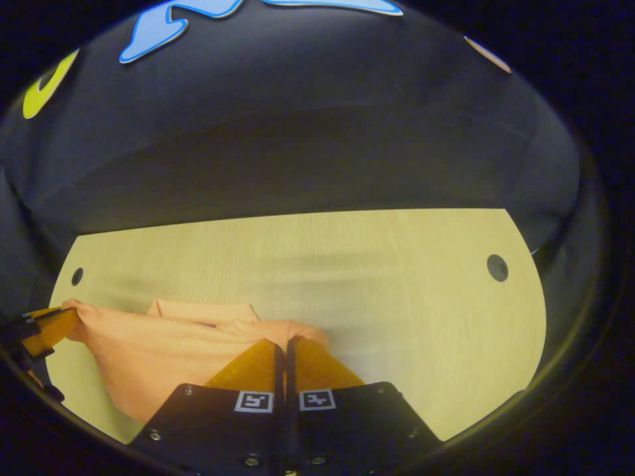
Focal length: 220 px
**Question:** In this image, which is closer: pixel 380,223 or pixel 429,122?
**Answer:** pixel 429,122

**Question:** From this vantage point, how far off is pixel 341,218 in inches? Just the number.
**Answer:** 14.1

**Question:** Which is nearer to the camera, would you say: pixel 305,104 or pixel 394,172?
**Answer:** pixel 305,104

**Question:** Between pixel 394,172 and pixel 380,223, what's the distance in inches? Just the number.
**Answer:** 3.9

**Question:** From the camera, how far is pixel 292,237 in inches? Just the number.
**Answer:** 13.2

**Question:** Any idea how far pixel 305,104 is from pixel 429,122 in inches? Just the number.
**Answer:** 6.9

